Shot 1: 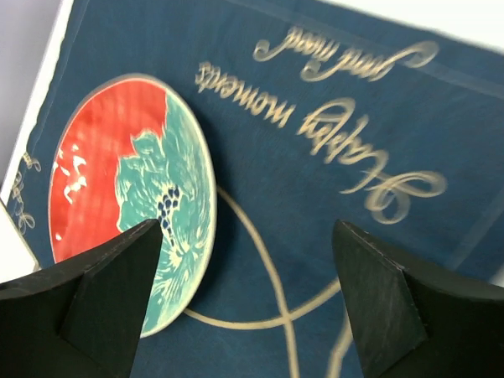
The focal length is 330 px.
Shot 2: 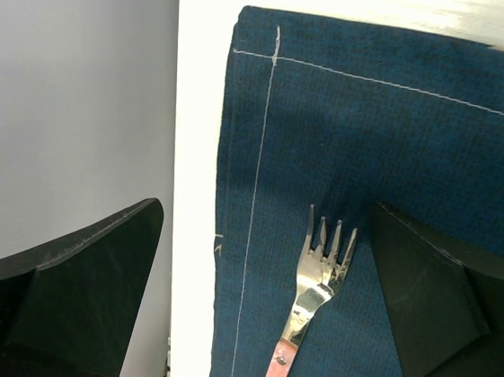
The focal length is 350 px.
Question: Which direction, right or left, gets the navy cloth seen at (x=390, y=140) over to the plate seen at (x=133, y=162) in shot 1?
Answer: left

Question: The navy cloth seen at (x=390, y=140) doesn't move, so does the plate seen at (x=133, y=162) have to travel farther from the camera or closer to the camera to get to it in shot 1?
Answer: closer

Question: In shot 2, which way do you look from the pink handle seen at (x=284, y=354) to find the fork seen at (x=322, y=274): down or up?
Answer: up

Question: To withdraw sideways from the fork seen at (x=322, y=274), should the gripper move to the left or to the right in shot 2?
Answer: left

